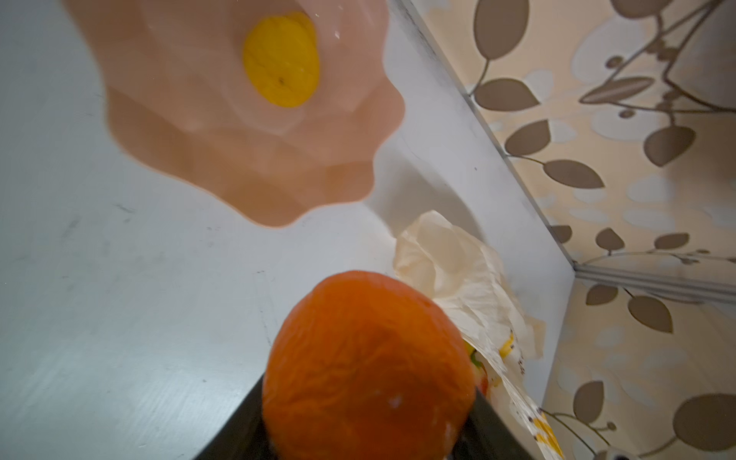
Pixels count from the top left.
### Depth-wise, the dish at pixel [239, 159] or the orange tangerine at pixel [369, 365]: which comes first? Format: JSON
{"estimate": "orange tangerine"}

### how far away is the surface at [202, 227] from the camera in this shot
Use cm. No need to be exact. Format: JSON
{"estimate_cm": 24}

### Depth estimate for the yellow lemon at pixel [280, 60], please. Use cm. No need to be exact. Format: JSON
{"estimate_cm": 21}

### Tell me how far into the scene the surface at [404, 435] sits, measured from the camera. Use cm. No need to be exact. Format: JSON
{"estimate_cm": 6}

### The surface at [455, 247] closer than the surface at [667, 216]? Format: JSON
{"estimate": true}

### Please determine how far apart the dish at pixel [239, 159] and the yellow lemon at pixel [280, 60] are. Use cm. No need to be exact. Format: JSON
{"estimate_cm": 9}

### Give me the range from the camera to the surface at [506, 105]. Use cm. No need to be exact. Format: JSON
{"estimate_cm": 45}

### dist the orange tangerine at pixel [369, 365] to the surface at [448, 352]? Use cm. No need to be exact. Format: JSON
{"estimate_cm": 2}

